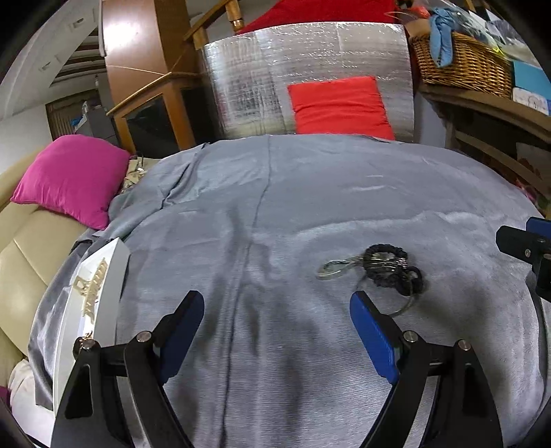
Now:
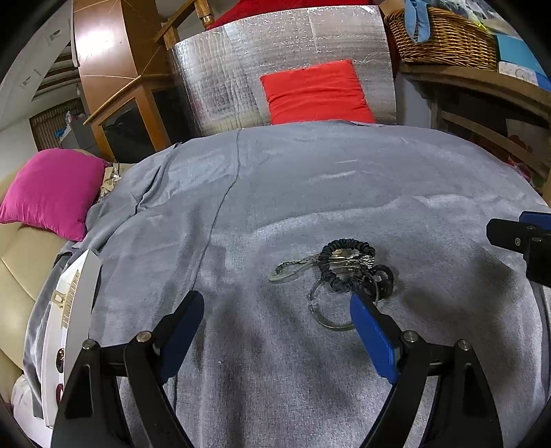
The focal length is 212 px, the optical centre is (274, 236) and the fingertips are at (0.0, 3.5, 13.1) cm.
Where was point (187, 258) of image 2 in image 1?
[233, 254]
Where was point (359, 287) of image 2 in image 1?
[396, 283]
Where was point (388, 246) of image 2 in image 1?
[416, 252]
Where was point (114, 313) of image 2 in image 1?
[148, 303]
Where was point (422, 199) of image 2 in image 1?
[441, 215]
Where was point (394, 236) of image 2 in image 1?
[421, 244]
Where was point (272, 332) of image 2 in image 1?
[326, 320]
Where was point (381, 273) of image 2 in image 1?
[412, 274]
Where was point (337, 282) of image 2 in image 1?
[378, 278]
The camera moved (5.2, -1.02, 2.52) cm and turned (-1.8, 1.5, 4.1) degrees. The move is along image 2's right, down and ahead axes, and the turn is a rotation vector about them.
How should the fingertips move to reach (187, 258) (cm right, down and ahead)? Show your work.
Same point in image 1: (233, 254)
Lens distortion: too large to triangulate
Estimated depth ≈ 26.3 cm
Right of the camera ≈ -11.5 cm
Down from the camera ≈ 3.0 cm
From the fingertips = (right, down, depth) − fingertips = (-11.5, 3.0, 26.3) − (0.0, 3.5, 13.1) = (-11.5, -0.5, 13.2) cm
Would the fingertips close on that exact spot? no
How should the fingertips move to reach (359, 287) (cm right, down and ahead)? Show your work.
Same point in image 1: (396, 283)
Lens distortion: too large to triangulate
Estimated depth ≈ 16.4 cm
Right of the camera ≈ 7.1 cm
Down from the camera ≈ 4.3 cm
From the fingertips = (right, down, depth) − fingertips = (7.1, 4.3, 16.4) − (0.0, 3.5, 13.1) = (7.1, 0.8, 3.3) cm
Would the fingertips close on that exact spot? no
